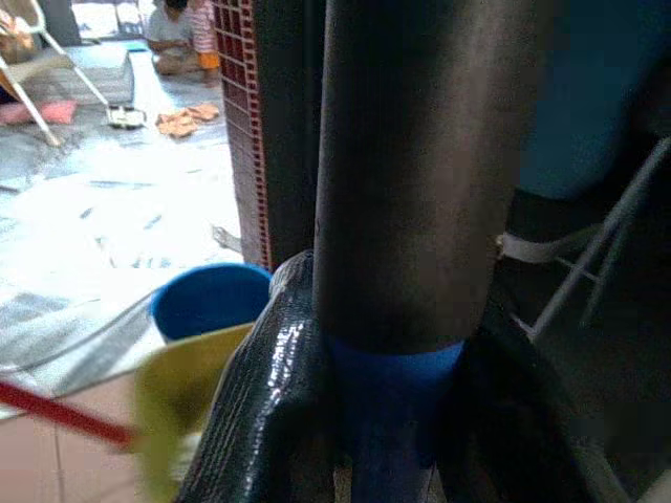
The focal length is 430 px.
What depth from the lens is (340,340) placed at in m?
0.061

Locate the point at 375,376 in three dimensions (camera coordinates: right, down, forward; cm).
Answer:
(0.6, 1.8, 6.0)

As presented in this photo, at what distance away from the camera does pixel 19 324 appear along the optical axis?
3.817 ft

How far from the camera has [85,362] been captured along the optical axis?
106.6 cm

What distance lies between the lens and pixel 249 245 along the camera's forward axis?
1.200 meters

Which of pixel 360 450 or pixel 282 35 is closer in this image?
pixel 360 450

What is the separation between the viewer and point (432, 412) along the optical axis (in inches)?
2.54

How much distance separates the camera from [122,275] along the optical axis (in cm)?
133.3

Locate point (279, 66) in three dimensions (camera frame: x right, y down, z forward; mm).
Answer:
(-110, -362, 861)

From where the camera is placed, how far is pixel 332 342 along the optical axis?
6.1 centimetres

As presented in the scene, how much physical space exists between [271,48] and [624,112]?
0.698 m

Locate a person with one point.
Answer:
[172,24]

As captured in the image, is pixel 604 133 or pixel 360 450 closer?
pixel 360 450

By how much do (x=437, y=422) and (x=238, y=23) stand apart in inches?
36.59

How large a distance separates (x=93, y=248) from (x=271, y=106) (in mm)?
921

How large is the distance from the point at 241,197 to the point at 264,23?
17.70 inches

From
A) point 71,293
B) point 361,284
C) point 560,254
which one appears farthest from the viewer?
point 71,293

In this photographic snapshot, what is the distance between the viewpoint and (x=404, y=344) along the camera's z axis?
5.8cm
